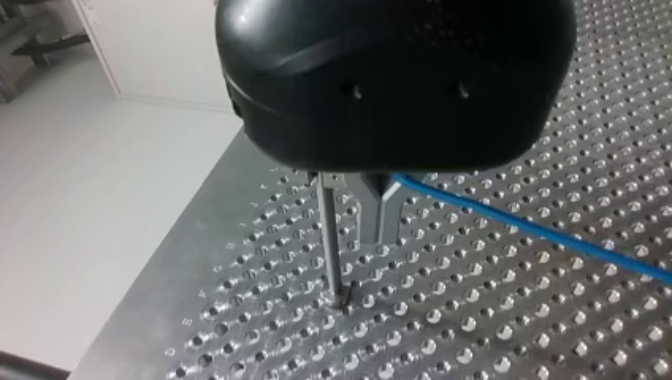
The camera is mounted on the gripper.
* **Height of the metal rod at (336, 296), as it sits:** 3.7 inches
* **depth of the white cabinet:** 59.8 inches
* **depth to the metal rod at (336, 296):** 11.6 inches
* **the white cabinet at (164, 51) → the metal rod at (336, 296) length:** 56.8 inches
